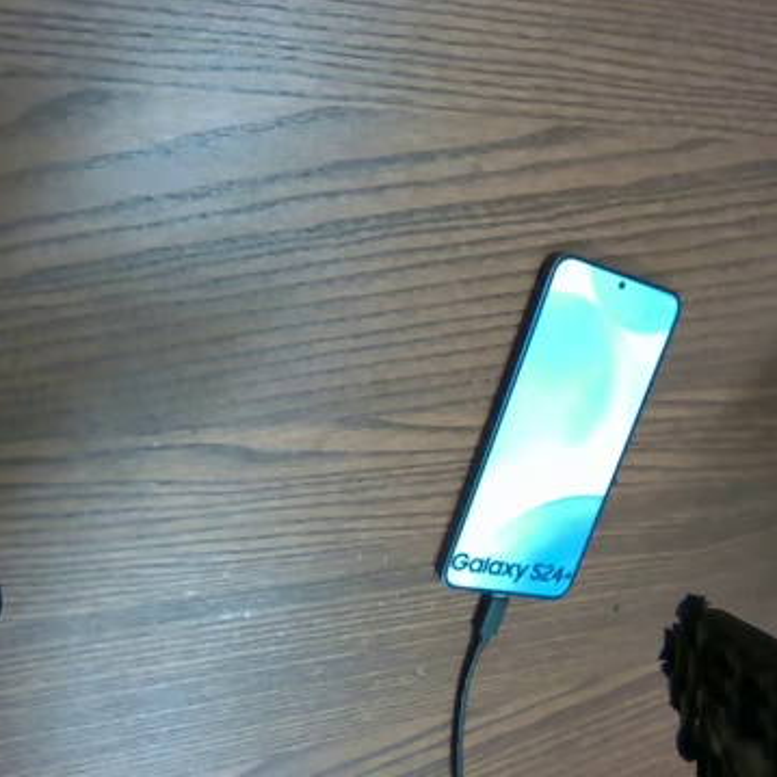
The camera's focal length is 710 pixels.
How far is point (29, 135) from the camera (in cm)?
22.2
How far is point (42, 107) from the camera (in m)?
0.221
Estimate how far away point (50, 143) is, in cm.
22.4
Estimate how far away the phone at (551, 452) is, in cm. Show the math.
Real span ~ 15.5 cm
Opposite edges: (500, 592), (617, 273)
Span in pixels = sqrt((617 - 500)**2 + (592 - 273)**2) = 340 px
Distance = focal length * real span / span in pixels = 710 * 15.5 / 340 = 32.4 cm
